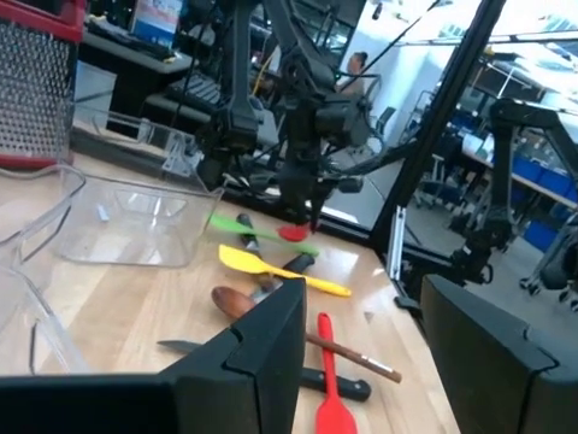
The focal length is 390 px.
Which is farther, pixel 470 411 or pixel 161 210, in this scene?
pixel 161 210

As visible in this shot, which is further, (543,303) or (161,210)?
(543,303)

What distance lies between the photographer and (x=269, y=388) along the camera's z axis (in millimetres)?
66

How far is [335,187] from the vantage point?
0.614 metres

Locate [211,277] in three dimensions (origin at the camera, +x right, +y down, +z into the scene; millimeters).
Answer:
(-96, 76, 496)

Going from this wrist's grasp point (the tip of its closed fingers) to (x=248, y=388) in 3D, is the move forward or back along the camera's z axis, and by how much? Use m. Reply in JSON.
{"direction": "back", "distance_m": 0.052}

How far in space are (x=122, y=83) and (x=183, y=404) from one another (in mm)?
1110

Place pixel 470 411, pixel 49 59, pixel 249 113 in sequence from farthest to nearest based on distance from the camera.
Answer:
1. pixel 249 113
2. pixel 49 59
3. pixel 470 411

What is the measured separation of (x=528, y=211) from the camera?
13.609ft

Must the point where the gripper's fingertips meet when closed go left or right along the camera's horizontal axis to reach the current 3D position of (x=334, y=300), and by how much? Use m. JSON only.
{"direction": "right", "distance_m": 0.045}

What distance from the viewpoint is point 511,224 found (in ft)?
2.567

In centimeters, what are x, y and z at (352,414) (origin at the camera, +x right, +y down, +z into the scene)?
(6.0, 18.7, 36.3)

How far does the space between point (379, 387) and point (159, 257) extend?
29.0 centimetres

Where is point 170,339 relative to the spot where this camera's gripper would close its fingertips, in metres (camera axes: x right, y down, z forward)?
(-0.131, 0.095, 0.270)

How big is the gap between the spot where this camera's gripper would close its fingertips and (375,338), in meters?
0.427

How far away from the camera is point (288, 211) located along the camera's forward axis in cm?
76.0

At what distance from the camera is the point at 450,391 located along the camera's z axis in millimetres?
84

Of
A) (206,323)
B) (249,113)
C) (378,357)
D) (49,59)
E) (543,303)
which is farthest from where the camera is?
(543,303)

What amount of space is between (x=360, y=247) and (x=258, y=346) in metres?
0.736

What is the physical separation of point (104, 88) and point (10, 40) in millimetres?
531

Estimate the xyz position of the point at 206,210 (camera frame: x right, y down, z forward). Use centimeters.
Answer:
(-9.4, -0.8, 46.2)

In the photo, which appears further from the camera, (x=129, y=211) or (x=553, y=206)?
(x=553, y=206)

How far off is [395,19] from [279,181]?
4812 millimetres

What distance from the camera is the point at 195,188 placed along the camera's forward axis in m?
0.741

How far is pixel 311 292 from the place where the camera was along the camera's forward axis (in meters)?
0.551

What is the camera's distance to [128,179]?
0.681 metres

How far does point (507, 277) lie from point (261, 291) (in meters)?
4.150
